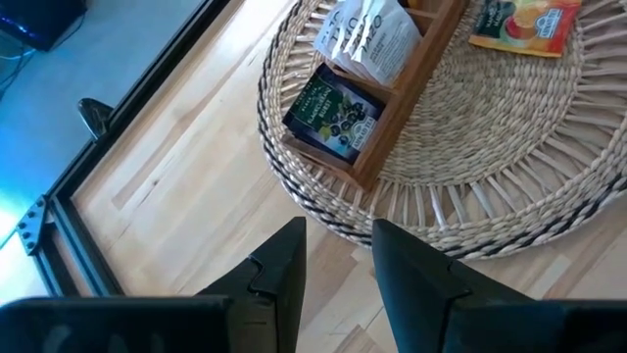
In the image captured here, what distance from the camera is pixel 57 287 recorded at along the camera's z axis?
38.9 cm

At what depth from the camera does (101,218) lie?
0.424 metres

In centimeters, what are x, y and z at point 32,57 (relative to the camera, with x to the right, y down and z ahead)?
(-191.2, -82.1, 211.9)

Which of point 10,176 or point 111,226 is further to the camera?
point 10,176

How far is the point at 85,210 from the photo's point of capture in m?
0.438

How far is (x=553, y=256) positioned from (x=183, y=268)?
35.4 cm

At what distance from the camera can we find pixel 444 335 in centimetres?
6.1

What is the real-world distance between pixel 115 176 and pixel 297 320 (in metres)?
0.445

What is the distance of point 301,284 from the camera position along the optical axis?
0.299 ft

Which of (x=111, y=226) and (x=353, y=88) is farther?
(x=111, y=226)

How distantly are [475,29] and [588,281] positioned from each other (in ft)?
0.774

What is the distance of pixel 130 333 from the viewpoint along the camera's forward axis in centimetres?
3.5

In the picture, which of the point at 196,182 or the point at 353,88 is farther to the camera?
the point at 196,182

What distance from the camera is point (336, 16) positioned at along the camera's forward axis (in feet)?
0.905

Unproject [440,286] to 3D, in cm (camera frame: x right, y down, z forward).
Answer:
(2.5, 2.1, 6.3)

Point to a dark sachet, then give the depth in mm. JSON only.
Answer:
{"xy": [333, 116], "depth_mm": 282}

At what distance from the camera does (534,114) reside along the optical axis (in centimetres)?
27.1

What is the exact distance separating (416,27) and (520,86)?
10.7 cm
